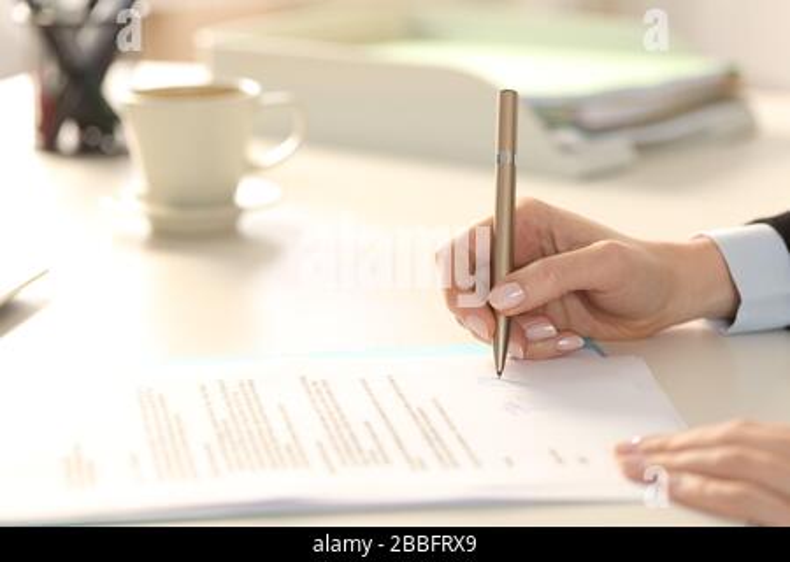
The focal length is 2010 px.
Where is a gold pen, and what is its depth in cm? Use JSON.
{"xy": [506, 209], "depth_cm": 100.5}
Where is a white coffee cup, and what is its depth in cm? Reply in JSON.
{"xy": [202, 141], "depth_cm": 126.0}
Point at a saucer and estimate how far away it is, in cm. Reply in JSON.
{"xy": [202, 213], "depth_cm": 125.0}
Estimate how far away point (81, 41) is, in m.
1.46
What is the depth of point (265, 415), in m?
0.95
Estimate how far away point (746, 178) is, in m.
1.41
